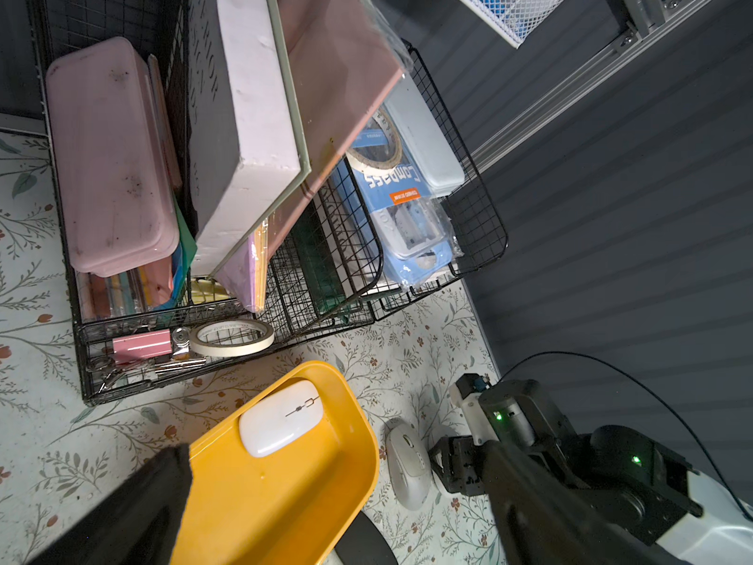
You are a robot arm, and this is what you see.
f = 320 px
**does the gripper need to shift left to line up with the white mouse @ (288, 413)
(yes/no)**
yes

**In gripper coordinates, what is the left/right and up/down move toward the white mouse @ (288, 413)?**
left by 0.052 m / down by 0.215 m

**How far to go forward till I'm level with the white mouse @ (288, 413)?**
0.210 m

